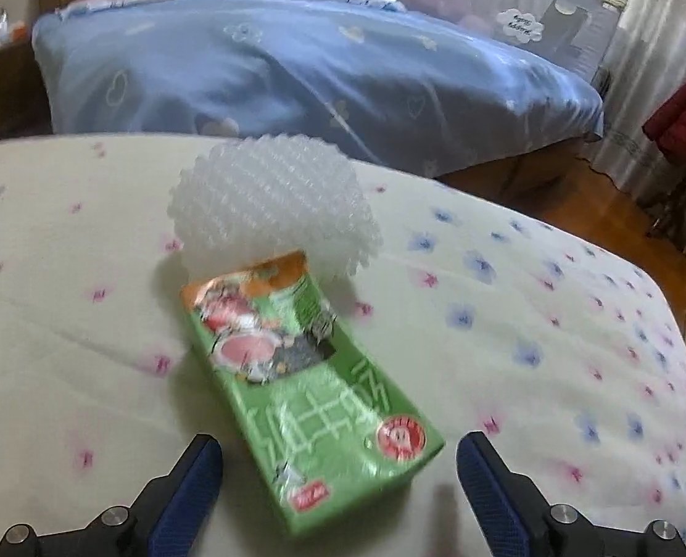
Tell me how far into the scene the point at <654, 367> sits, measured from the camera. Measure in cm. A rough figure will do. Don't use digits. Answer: fifteen centimetres
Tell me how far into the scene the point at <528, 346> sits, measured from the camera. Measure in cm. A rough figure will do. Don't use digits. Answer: fourteen centimetres
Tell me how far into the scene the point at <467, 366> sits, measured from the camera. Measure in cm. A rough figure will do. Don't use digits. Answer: thirteen centimetres
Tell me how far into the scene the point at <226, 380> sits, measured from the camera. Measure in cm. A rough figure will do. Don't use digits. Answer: nine centimetres
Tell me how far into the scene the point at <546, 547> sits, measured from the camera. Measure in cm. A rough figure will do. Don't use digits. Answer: five centimetres
